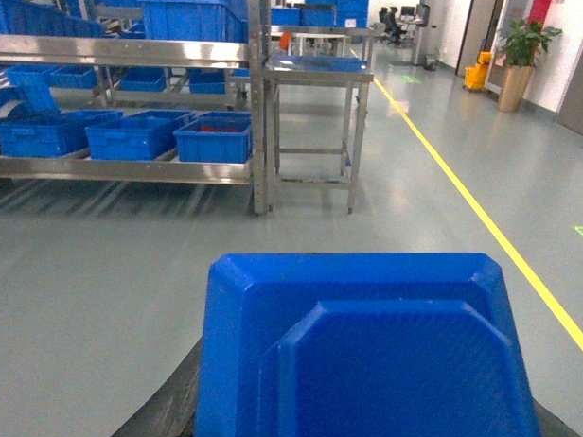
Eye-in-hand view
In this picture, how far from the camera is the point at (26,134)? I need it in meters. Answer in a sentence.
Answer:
From the viewpoint of this photo, the point at (26,134) is 1.97 m away.
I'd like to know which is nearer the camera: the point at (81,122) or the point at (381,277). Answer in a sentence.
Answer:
Measured from the camera, the closer of the point at (81,122) and the point at (381,277) is the point at (381,277).
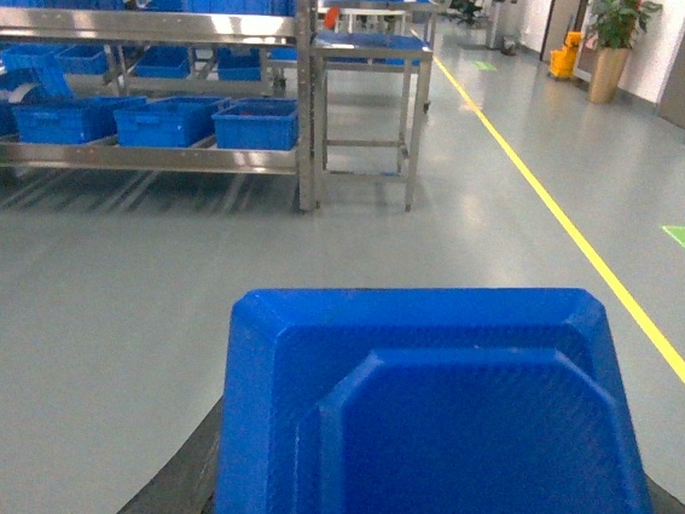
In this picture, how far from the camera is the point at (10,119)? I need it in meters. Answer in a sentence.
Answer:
From the viewpoint of this photo, the point at (10,119) is 2.34 m away.
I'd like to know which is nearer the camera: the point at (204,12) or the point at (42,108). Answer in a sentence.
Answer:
Measured from the camera, the closer of the point at (204,12) and the point at (42,108) is the point at (204,12).
